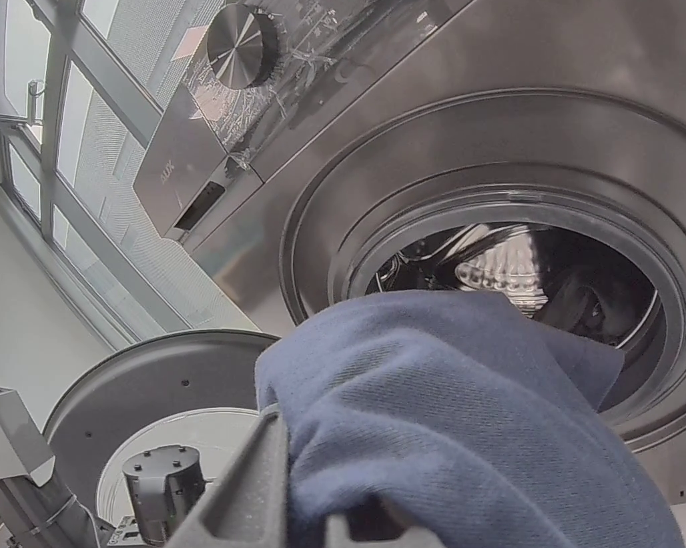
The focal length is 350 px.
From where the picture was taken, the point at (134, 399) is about 32.1 cm away.
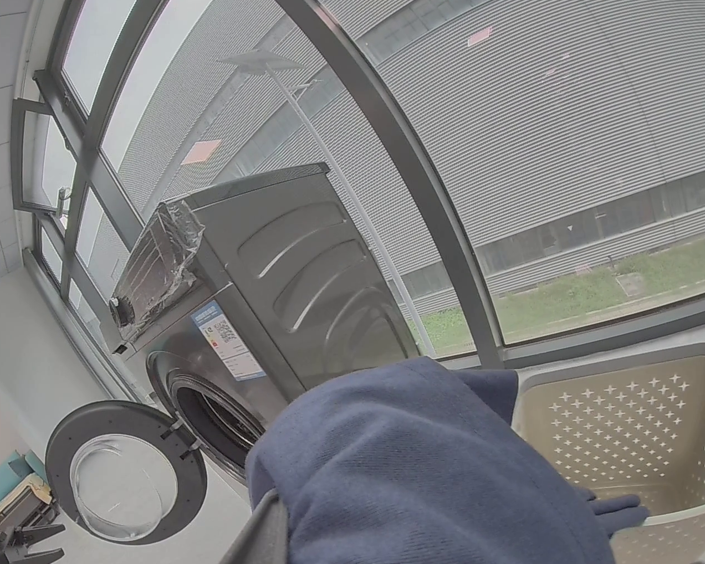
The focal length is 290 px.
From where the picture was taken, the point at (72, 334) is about 262.0 cm away.
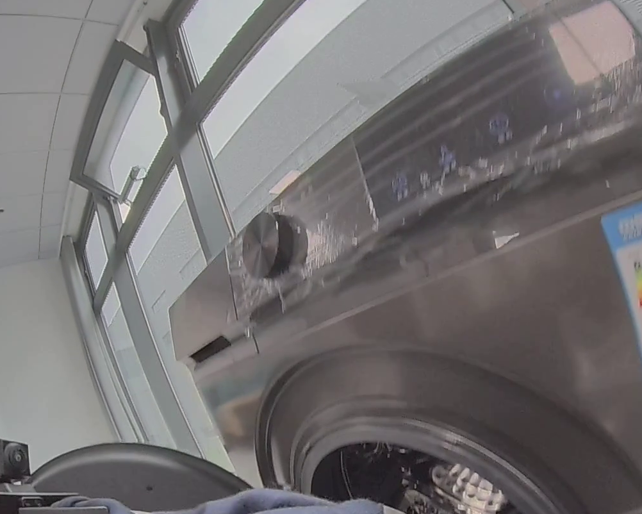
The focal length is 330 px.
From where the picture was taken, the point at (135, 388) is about 305.7 cm away.
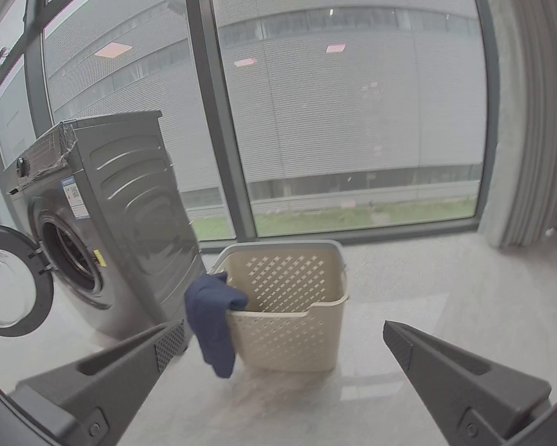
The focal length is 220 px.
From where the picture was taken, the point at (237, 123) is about 102.5 cm away.
